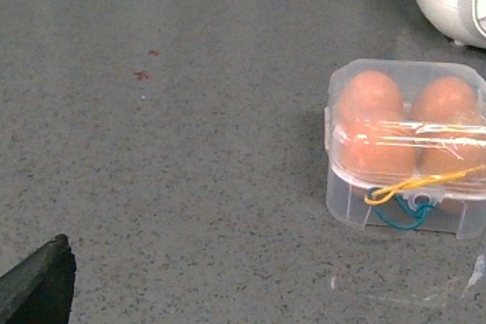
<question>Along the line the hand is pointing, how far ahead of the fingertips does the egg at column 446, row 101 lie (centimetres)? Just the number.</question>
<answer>22.3</answer>
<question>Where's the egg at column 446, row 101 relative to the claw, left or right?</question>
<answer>right</answer>
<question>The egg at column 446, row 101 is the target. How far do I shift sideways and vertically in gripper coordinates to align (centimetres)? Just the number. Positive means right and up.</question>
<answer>(11.2, -7.6)</answer>
